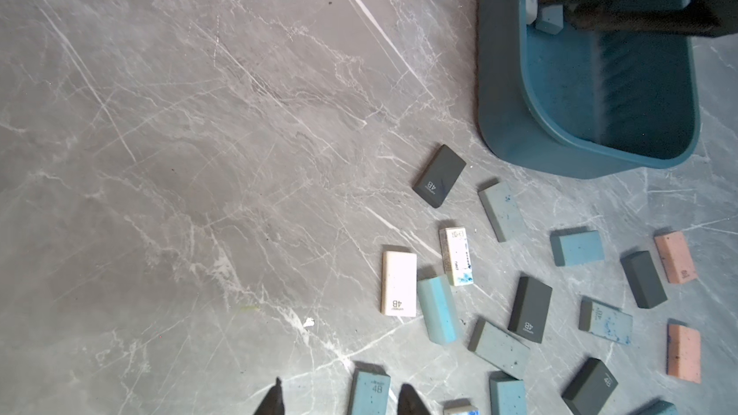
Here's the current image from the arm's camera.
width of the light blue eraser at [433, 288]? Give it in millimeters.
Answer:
I'd estimate 24 mm.
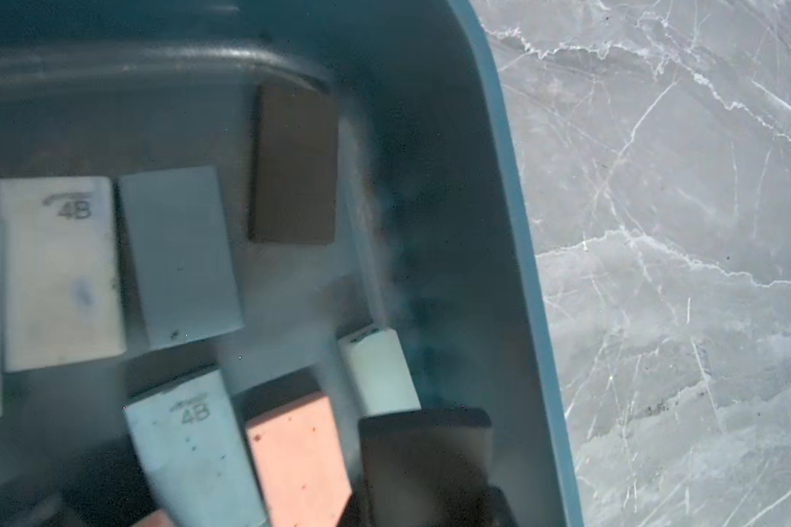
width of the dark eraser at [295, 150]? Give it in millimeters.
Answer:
I'd estimate 24 mm.
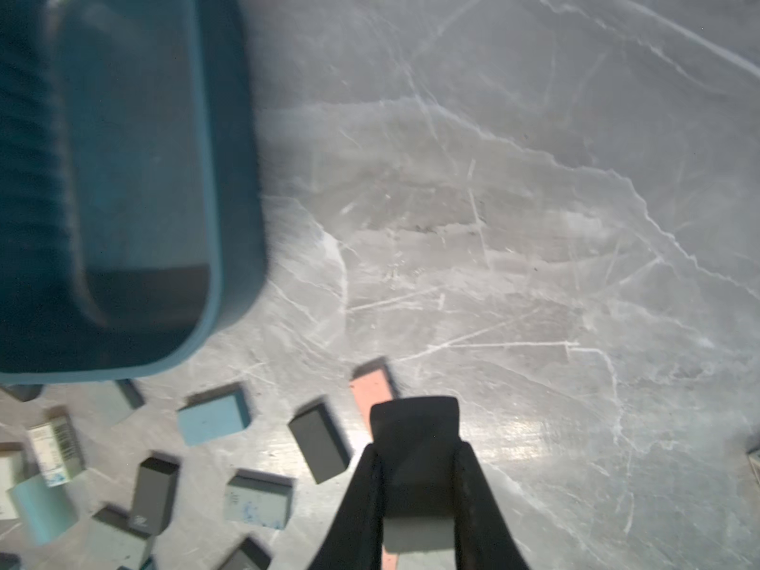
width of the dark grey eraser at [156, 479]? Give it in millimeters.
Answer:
I'd estimate 28 mm.
